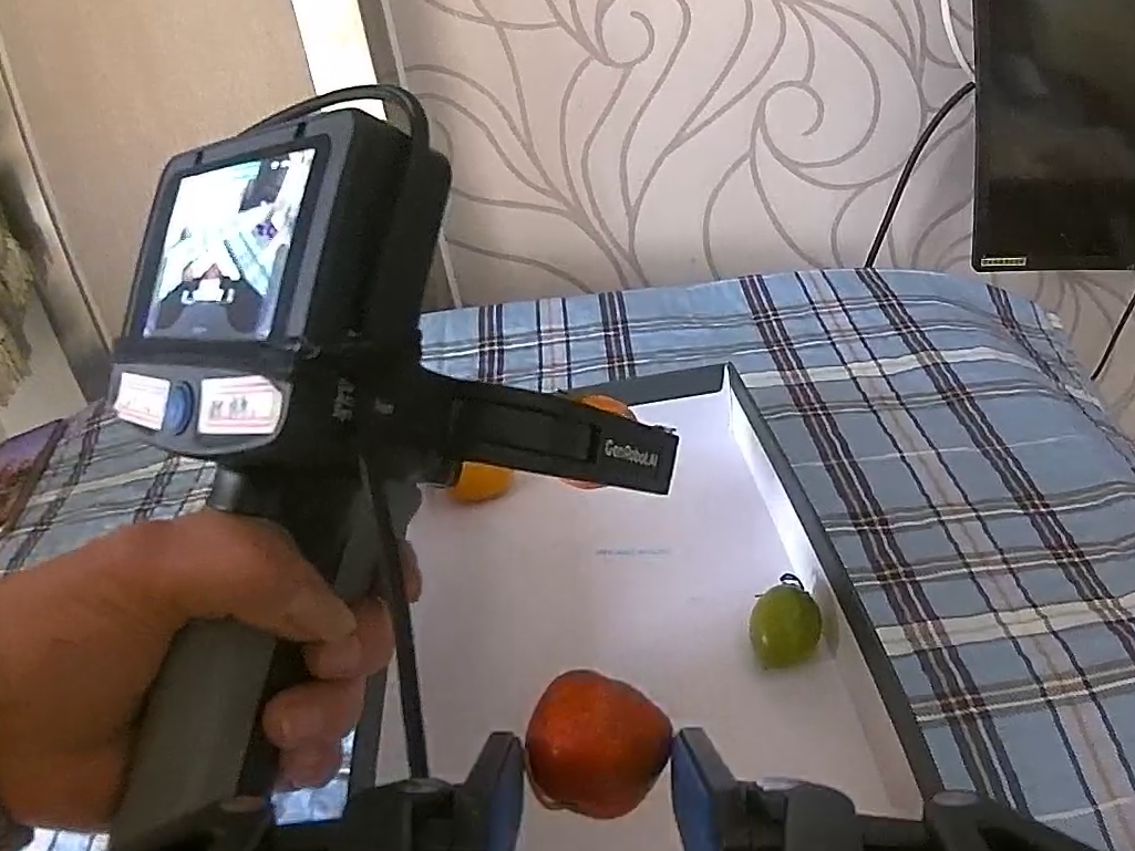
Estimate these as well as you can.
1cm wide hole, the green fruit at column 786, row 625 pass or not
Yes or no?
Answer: No.
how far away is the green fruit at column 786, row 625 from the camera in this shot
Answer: I'd say 30cm.
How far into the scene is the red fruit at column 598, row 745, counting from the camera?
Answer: It's 14cm away.
